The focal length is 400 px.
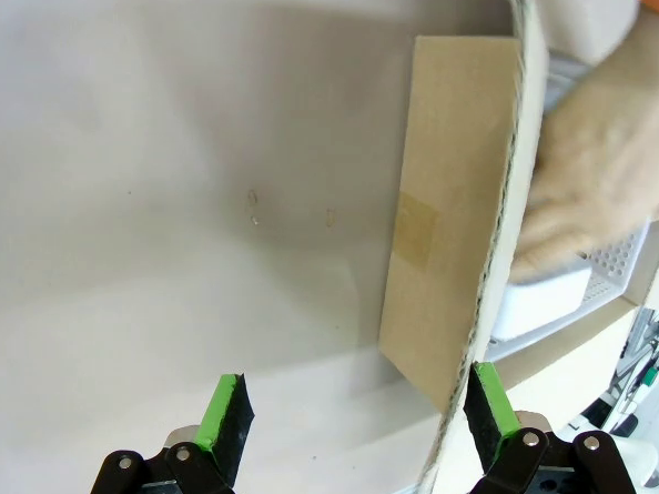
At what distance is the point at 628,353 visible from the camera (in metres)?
1.464

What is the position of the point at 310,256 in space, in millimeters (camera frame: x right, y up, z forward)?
(-13, -7, 275)

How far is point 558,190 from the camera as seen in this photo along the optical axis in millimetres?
202

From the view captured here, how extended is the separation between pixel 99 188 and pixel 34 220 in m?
0.044

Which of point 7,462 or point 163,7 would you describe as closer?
point 163,7

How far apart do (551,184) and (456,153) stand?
0.195ft

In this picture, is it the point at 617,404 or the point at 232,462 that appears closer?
the point at 232,462

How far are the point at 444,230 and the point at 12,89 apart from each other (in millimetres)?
266

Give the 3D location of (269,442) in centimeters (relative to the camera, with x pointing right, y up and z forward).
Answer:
(-5.4, -17.4, 32.7)

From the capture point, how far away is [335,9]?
217 mm

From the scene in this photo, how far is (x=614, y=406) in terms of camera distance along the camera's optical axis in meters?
1.473

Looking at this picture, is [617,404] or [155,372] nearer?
[155,372]

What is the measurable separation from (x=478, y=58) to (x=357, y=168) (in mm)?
107

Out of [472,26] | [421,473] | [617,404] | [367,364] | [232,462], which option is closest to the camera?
[232,462]

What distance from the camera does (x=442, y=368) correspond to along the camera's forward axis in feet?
0.861

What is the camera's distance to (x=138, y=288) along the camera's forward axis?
0.227 metres

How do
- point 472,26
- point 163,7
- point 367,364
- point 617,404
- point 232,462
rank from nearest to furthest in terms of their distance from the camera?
point 232,462
point 163,7
point 472,26
point 367,364
point 617,404

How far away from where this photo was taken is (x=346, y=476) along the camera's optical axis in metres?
0.406

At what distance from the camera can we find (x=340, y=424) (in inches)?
14.19

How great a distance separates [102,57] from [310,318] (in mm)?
222

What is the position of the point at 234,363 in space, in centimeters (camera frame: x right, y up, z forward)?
(-6.9, -8.5, 27.9)

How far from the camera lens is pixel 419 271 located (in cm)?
27.5

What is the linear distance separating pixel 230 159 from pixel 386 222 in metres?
0.125
